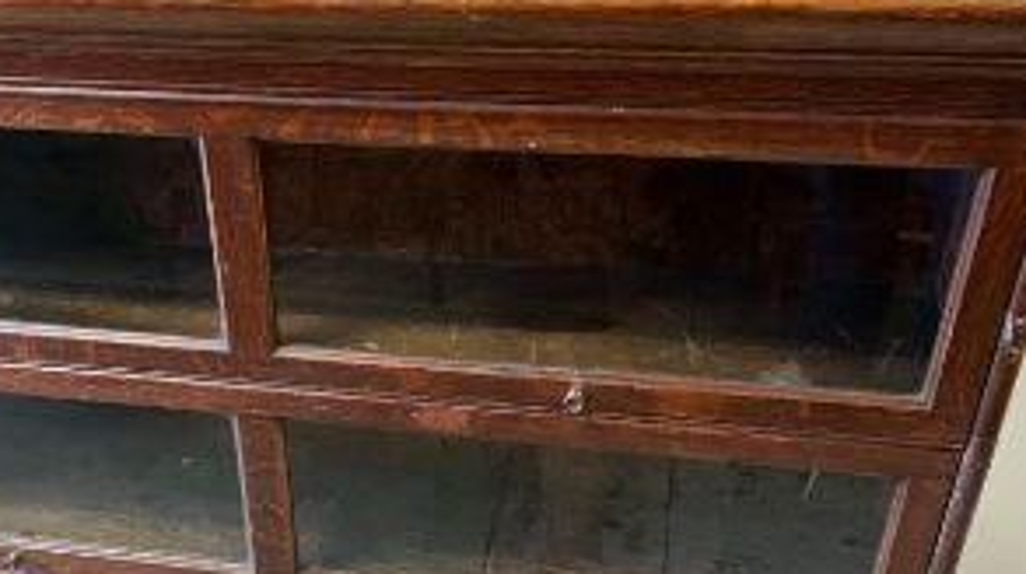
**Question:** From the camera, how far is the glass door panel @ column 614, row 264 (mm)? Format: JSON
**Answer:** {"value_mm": 1382}

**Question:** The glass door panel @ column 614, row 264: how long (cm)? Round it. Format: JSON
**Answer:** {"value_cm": 53}

